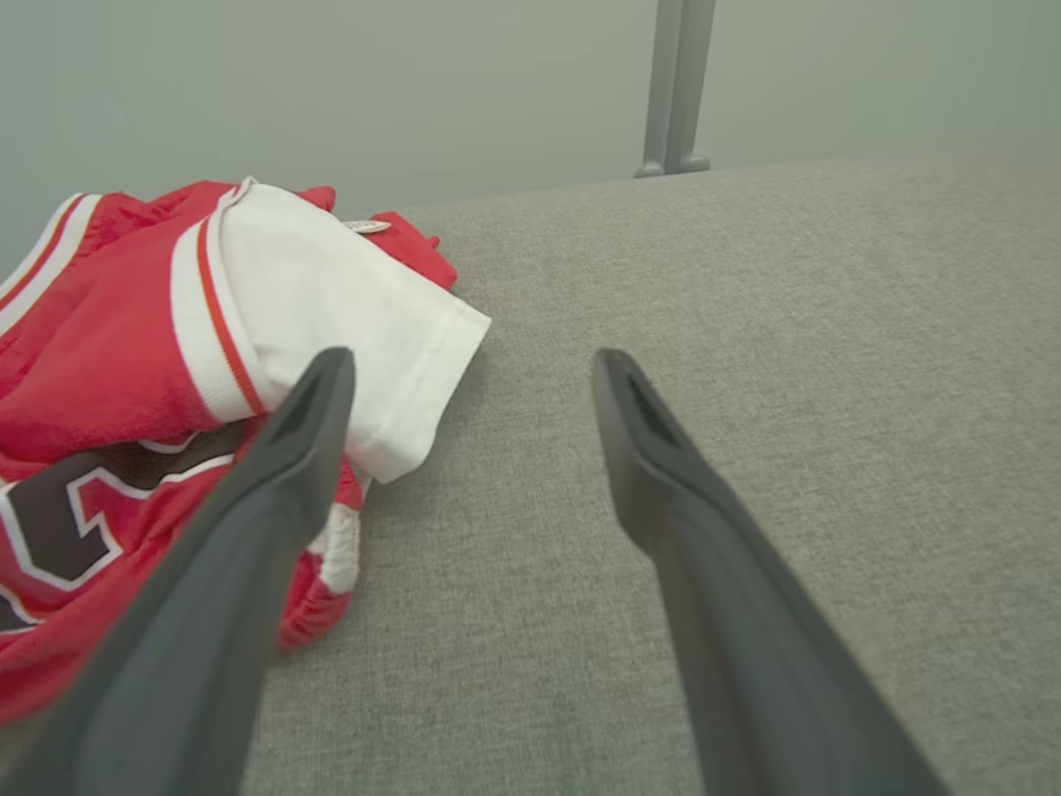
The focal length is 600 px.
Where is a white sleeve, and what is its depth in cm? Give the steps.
Pixel: (325, 294)
Endpoints: (222, 261), (445, 407)
Apparent size = √((445 - 222)² + (407 - 261)²) = 267 px
Physical size ≈ 8.7 cm
Distance from the camera = focal length · physical size / apparent size = 600 · 8.7 / 267 = 19.6 cm
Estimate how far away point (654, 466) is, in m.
0.083
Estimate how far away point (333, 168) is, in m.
0.662
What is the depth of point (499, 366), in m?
0.252
